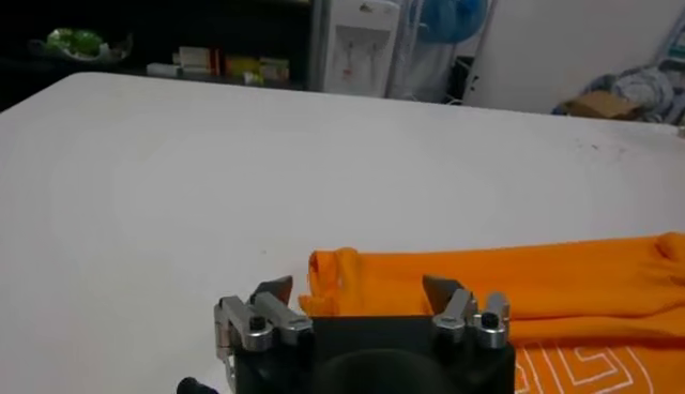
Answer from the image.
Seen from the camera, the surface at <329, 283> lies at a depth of 26 centimeters.
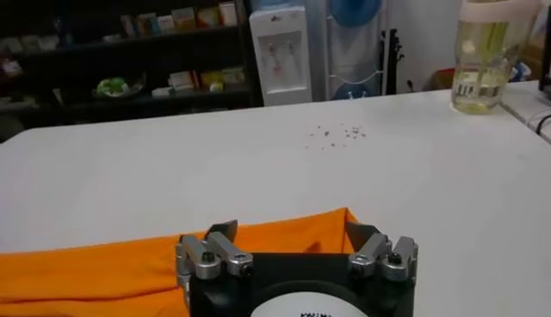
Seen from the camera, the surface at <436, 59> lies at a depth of 188 centimeters.
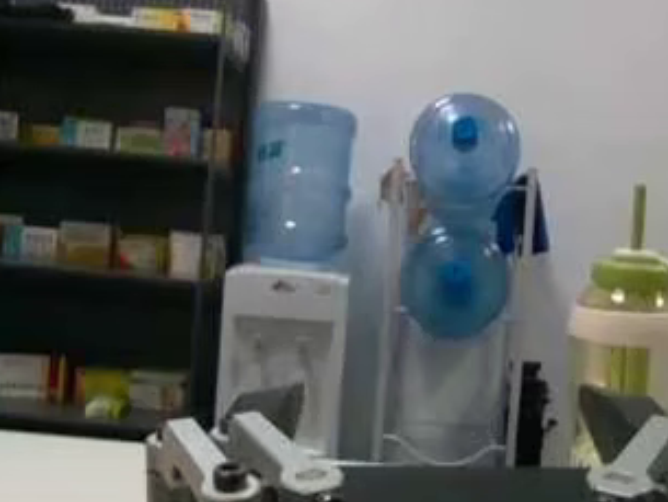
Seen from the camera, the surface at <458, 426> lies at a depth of 210 centimeters.
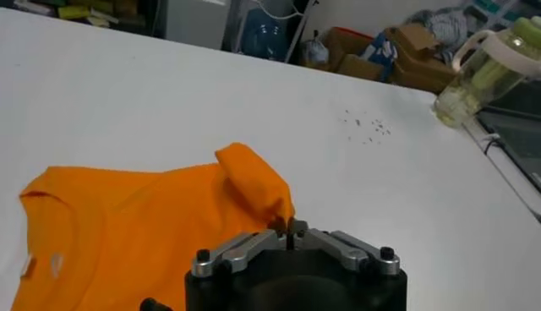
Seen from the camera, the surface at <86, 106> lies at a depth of 35 centimeters.
